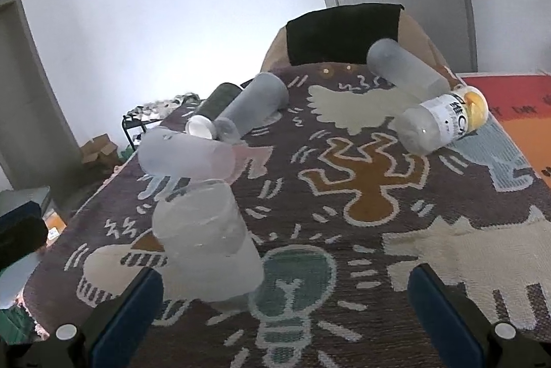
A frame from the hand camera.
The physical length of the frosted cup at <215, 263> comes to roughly 96 mm.
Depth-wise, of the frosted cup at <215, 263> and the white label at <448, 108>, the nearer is the frosted cup.
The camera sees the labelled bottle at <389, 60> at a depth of 550 mm.
